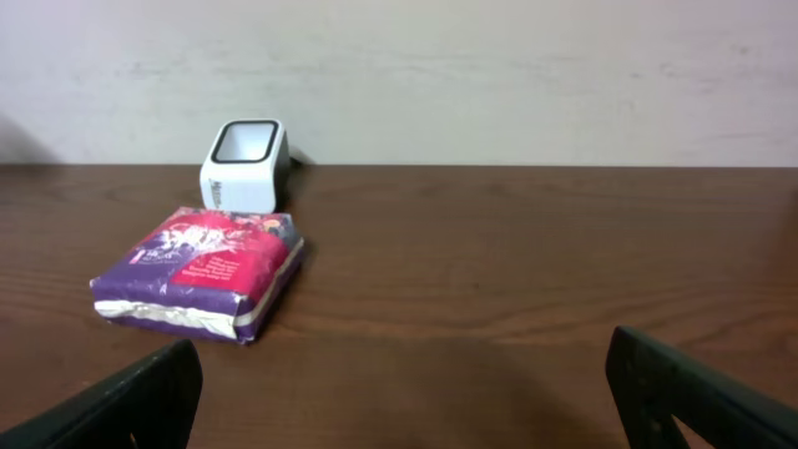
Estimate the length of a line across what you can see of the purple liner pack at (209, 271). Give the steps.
Physical size ≈ 13.3 cm
Edges: (121, 259), (286, 282)
Apparent size = √((286 − 121)² + (282 − 259)²) = 167 px
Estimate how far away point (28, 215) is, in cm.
51.1
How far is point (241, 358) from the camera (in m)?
0.31
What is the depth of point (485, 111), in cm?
56.1
